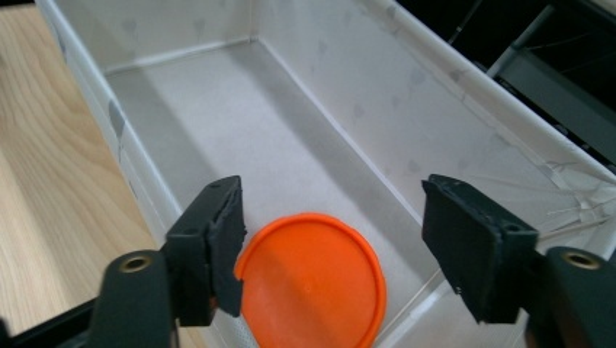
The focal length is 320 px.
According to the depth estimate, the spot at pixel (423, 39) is 0.30 meters from the camera.
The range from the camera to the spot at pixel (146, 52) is 0.42 meters.
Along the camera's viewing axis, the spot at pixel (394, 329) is 0.32 meters out.
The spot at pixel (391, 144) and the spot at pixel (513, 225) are 0.33 meters apart.
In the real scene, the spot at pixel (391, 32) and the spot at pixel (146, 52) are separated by 0.32 meters, point to point.
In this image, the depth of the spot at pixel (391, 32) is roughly 0.33 meters.
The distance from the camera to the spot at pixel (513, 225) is 0.07 meters.
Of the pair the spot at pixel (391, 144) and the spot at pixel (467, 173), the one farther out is the spot at pixel (391, 144).
